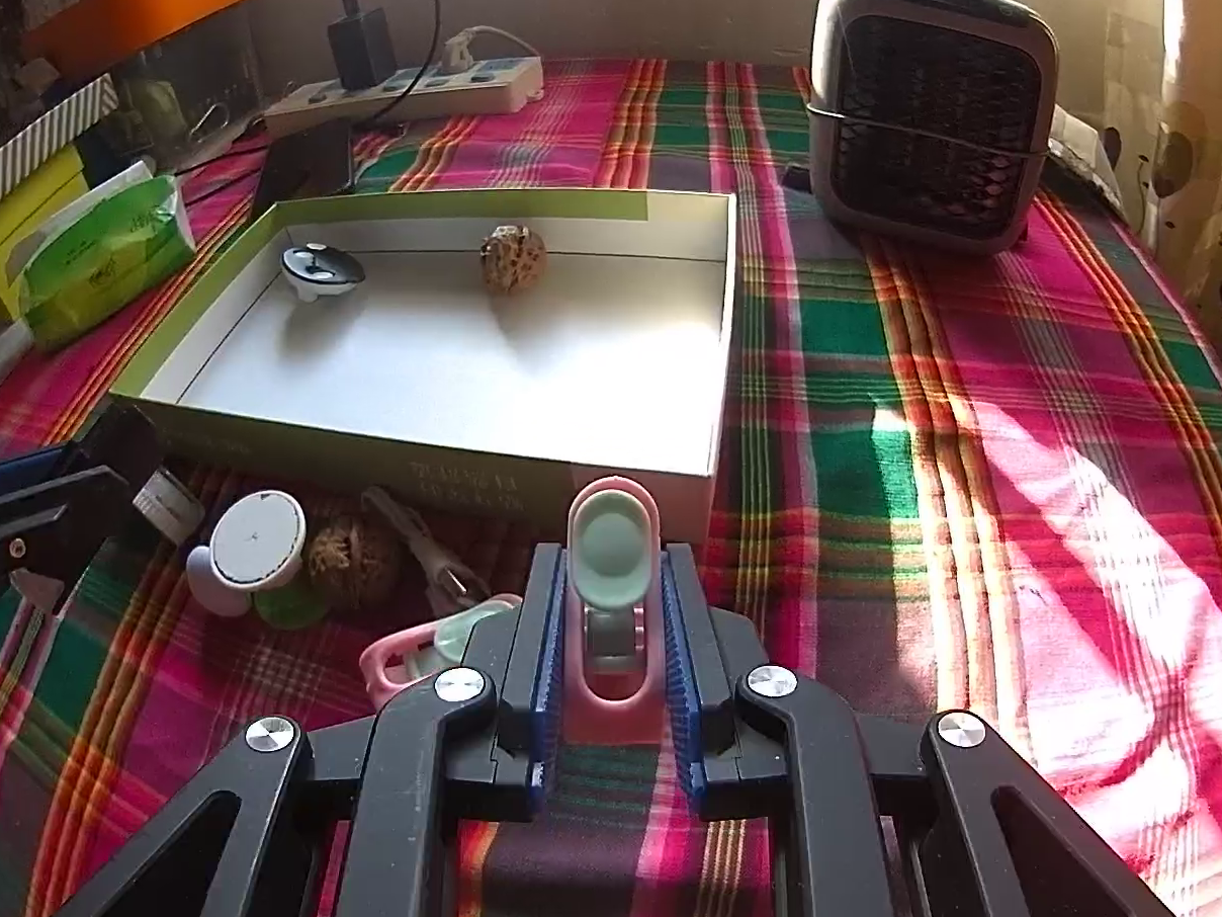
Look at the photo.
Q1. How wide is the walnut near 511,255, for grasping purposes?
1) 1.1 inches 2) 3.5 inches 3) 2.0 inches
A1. 1

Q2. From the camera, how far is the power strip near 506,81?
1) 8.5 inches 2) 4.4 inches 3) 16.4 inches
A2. 3

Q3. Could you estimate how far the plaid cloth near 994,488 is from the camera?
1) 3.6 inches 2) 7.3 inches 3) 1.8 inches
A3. 2

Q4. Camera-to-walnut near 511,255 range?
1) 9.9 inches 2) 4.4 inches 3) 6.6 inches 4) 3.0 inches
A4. 1

